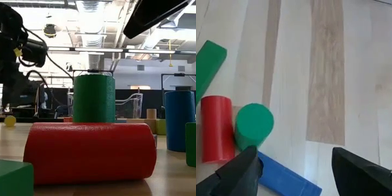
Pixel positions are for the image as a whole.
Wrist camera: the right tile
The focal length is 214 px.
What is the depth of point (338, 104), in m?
0.252
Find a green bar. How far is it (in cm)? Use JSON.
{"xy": [199, 74], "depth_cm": 21.3}
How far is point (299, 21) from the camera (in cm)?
27.8
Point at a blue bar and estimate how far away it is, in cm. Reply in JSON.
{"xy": [287, 182], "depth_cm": 19.8}
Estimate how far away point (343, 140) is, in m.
0.239
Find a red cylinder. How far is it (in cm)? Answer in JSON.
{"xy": [216, 127], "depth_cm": 18.8}
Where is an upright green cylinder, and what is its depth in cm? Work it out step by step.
Location: (254, 124)
Opposite edges: (235, 127), (272, 127)
Size in the image = 272 - 235 = 37 px
Physical size ≈ 2.8 cm
Distance from the camera = focal length · physical size / size in the image = 214 · 2.8 / 37 = 16.2 cm
